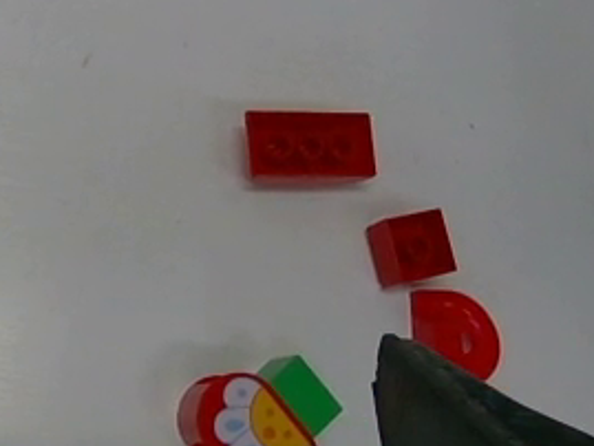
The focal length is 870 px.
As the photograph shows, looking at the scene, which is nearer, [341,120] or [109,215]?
[109,215]

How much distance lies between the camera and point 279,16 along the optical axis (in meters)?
0.44

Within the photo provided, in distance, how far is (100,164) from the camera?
391 mm

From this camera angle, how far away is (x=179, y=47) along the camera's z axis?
418 mm

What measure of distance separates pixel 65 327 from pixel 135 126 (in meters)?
0.10

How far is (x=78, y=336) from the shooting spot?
37.1cm

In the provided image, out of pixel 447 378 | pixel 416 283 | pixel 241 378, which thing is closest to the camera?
pixel 447 378

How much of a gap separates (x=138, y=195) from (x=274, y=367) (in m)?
0.10

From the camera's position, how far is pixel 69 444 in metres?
0.36

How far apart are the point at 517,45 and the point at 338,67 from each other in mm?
111

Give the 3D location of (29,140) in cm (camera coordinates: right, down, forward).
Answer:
(-12.0, -3.8, 38.0)

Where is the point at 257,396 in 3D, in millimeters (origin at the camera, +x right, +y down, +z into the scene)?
(-17, 73, 366)

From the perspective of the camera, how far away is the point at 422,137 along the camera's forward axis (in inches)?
18.20

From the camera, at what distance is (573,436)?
0.332 ft

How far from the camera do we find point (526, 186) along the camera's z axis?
481 mm

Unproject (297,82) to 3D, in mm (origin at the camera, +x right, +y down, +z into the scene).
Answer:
(-1, -70, 440)

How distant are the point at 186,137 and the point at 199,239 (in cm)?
4.9

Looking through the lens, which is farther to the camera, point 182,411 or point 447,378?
point 182,411

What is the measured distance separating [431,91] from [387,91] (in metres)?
0.03

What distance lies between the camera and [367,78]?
0.46 meters

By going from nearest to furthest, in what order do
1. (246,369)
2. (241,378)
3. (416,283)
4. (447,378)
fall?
(447,378), (241,378), (246,369), (416,283)

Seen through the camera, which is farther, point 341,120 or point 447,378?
point 341,120

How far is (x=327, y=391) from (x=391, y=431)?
0.800 ft
